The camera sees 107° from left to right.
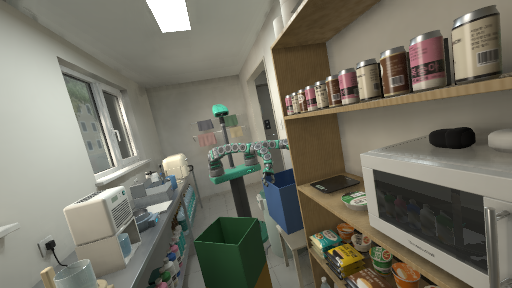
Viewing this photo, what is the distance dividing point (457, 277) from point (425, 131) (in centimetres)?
50.8

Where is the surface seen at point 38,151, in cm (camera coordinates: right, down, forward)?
(-128.0, 4.4, 112.7)

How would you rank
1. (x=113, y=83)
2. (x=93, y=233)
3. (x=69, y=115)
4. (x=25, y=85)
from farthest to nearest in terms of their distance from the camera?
1. (x=113, y=83)
2. (x=69, y=115)
3. (x=25, y=85)
4. (x=93, y=233)

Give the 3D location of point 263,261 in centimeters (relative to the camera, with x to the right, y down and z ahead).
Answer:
(5.4, 84.0, 136.8)

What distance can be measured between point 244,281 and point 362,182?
89.6cm

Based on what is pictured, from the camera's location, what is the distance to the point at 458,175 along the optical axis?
1.236 feet

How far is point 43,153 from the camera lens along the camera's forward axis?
1.156m

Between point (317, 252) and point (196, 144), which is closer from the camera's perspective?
point (317, 252)

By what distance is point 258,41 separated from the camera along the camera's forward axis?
91.11 inches

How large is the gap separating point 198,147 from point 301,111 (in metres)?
3.222

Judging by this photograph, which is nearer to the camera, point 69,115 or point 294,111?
point 294,111

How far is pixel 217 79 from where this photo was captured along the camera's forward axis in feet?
12.536

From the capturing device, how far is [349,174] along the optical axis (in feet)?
3.888

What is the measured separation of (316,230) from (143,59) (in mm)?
2580

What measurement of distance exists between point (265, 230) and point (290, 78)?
186.8 centimetres

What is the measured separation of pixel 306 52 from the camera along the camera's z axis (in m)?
1.121

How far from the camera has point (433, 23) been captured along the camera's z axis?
25.01 inches

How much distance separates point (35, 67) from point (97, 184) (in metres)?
0.895

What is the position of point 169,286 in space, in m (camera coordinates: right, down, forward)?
(-0.620, 1.021, 1.372)

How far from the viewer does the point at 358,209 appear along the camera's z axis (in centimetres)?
77.6

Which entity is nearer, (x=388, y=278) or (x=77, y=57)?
(x=388, y=278)

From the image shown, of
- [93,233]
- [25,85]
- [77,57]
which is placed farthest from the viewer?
[77,57]

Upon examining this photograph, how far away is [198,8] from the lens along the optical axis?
1.569m
